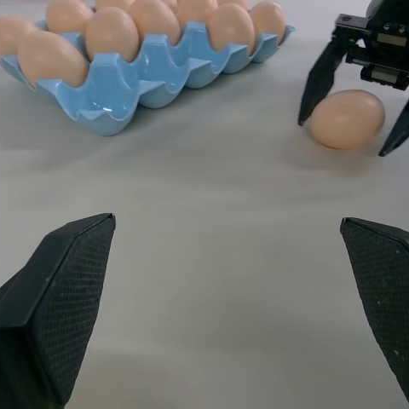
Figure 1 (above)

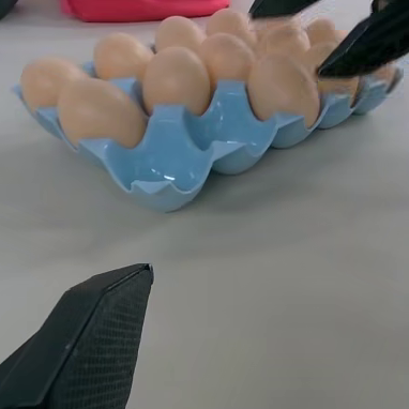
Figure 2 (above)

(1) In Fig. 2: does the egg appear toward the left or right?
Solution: left
